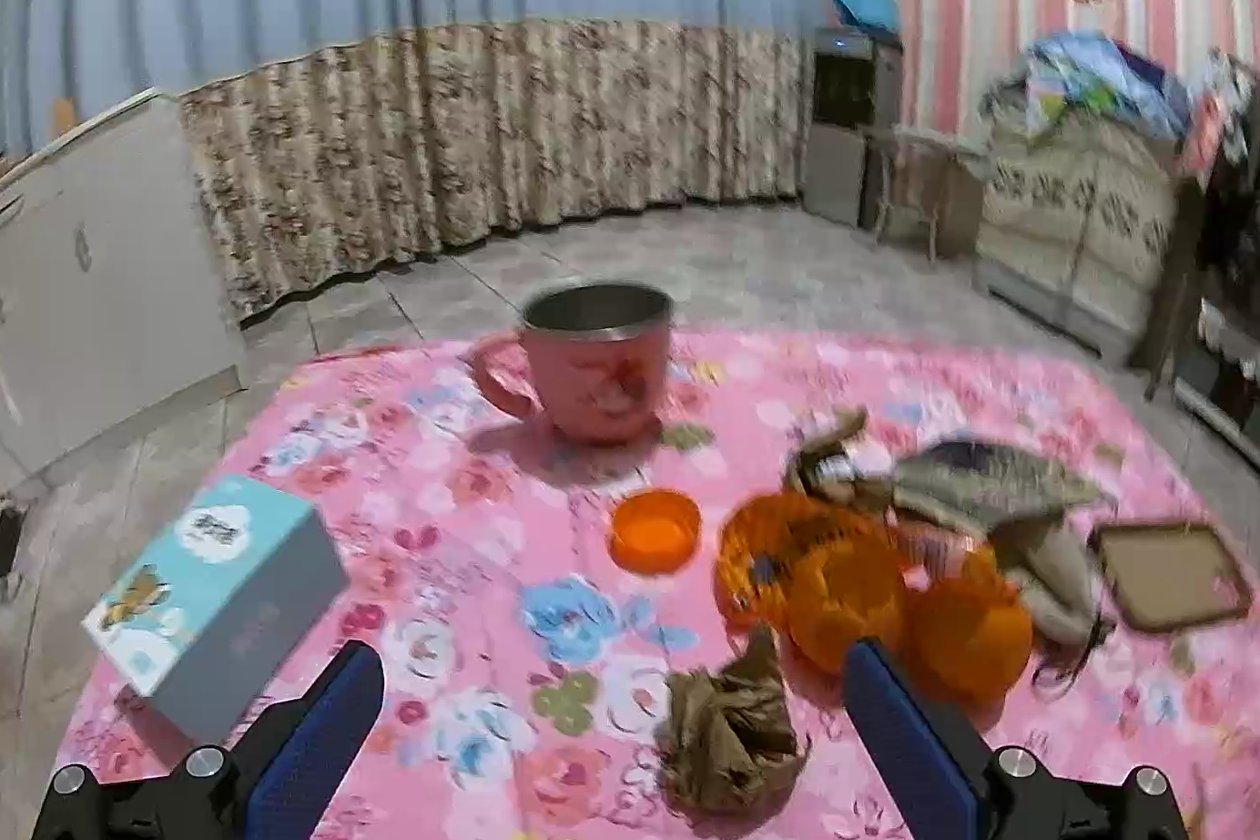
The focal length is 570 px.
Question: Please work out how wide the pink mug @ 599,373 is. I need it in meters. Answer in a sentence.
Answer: A gripper closing on the pink mug @ 599,373 needs an opening of about 0.102 m.

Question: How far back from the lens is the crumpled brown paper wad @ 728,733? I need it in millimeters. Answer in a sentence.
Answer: The crumpled brown paper wad @ 728,733 lies at roughly 142 mm from the camera.

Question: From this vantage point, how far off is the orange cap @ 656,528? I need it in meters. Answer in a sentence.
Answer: Relative to the camera, the orange cap @ 656,528 sits at a depth of 0.247 m.

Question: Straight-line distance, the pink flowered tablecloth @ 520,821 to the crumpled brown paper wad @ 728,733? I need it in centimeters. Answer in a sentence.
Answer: The crumpled brown paper wad @ 728,733 lies at a distance from the pink flowered tablecloth @ 520,821 of about 7.3 cm.

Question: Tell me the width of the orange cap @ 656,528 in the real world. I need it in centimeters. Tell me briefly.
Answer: The orange cap @ 656,528 measures 4.1 cm across.

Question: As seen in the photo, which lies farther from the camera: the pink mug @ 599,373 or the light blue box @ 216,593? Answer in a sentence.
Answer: Of the pink mug @ 599,373 and the light blue box @ 216,593, the more distant from the viewpoint is the pink mug.

